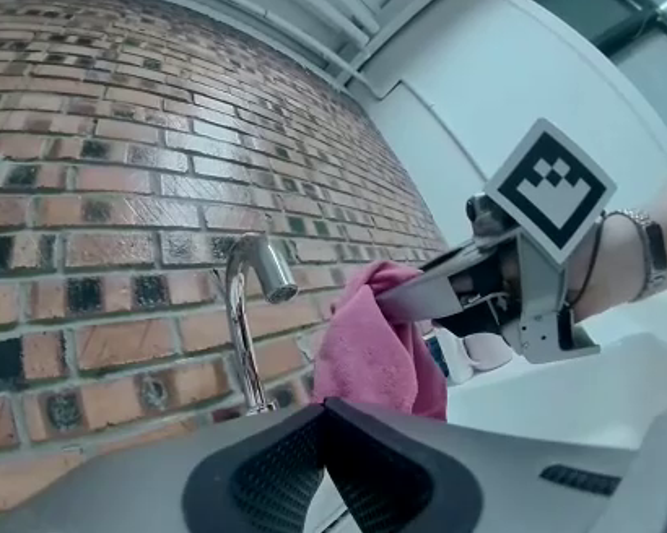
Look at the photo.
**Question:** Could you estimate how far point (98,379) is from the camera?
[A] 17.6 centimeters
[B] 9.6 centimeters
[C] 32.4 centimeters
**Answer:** A

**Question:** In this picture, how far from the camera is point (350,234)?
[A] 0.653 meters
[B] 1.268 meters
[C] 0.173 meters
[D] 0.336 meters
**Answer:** A

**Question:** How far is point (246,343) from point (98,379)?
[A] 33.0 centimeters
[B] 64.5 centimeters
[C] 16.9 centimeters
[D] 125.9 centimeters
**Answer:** C

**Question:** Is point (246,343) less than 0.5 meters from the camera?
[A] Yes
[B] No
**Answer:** A

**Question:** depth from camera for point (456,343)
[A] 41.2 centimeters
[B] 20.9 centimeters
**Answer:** A

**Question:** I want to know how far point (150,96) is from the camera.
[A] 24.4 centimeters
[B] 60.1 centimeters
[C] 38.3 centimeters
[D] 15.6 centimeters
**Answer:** C

